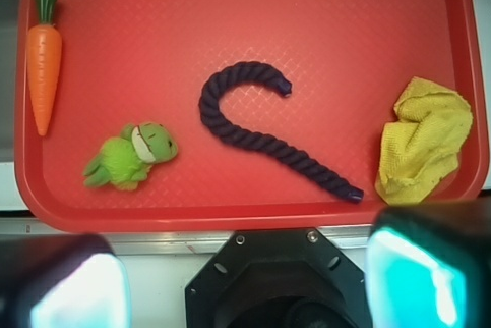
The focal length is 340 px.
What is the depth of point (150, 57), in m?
0.307
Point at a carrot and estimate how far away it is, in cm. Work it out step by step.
Pixel: (44, 71)
Endpoints: (26, 62), (60, 62)
Apparent size = 60 − 26 = 34 px
Real size ≈ 2.9 cm
Depth = focal length × real size / apparent size = 340 × 2.9 / 34 = 29.0 cm
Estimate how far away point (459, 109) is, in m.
0.282
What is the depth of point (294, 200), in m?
0.300
